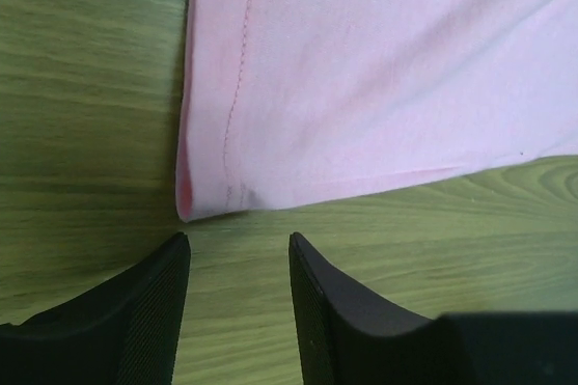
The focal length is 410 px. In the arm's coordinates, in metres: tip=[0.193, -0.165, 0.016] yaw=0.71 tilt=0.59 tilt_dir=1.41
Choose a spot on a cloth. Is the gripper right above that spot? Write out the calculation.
Cloth: at (357, 66)
Where the gripper would land: (224, 220)
Offset right in the picture ≈ 0.056 m
Offset up in the picture ≈ 0.053 m
Picture right, in the arm's axes = (cos(yaw), sin(yaw)) = (cos(0.71), sin(0.71)) = (0.758, 0.652)
Picture up, in the arm's axes = (-sin(yaw), cos(yaw)) = (-0.652, 0.758)
Move = offset right × picture right + offset up × picture up = 0.056 × (0.758, 0.652) + 0.053 × (-0.652, 0.758) = (0.008, 0.077) m
New position = tip + move = (0.193, -0.165) + (0.008, 0.077) = (0.201, -0.088) m
Length of the move = √(0.008² + 0.077²) = 0.077 m
Lined up (within 0.02 m)? 0.077 ≥ 0.02, so no
